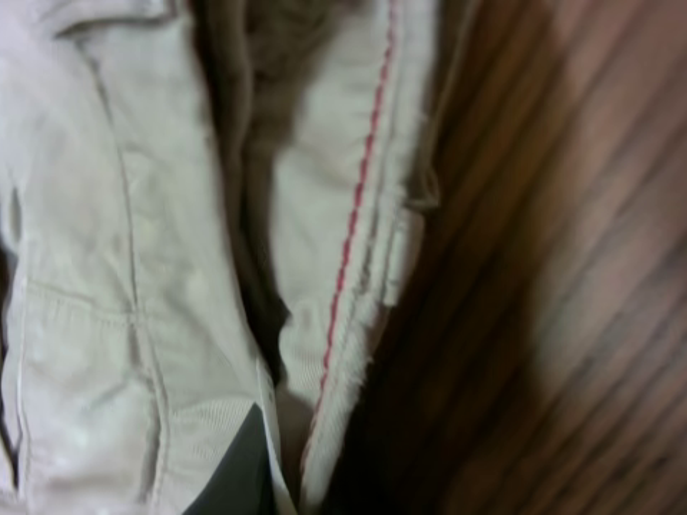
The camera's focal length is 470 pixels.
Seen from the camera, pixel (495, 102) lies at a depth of 12.4 cm.
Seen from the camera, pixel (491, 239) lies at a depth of 12.5 cm.
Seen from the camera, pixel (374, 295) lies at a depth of 9.7 cm.
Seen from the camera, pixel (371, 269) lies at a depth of 9.6 cm.
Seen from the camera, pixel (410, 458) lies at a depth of 13.4 cm.
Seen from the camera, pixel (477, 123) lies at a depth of 12.6 cm.
